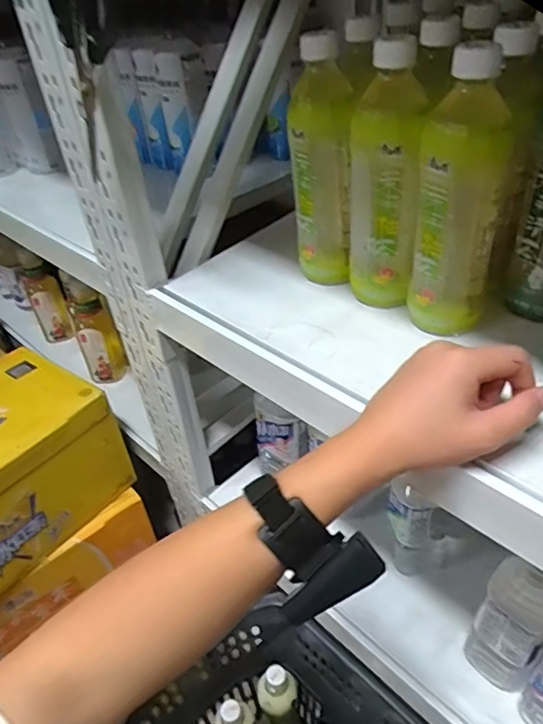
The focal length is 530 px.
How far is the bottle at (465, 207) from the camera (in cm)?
41.6
